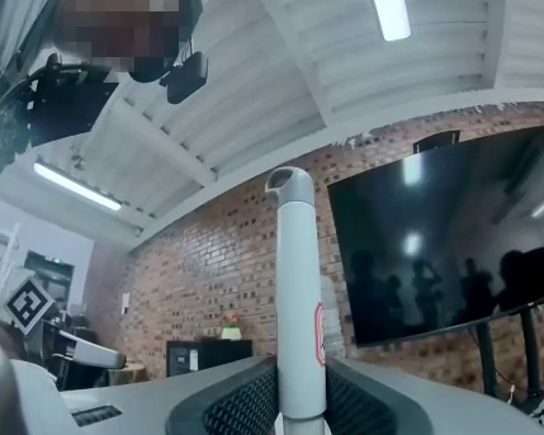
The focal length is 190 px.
farther of the pale grey pole near x=297, y=299 and the spot at pixel x=169, y=168: The spot at pixel x=169, y=168
farther of the spot at pixel x=410, y=223 and the spot at pixel x=370, y=91: The spot at pixel x=370, y=91
farther of the spot at pixel x=223, y=406 and the spot at pixel x=296, y=146: The spot at pixel x=296, y=146
the spot at pixel x=216, y=329 camera depth: 1.38 metres
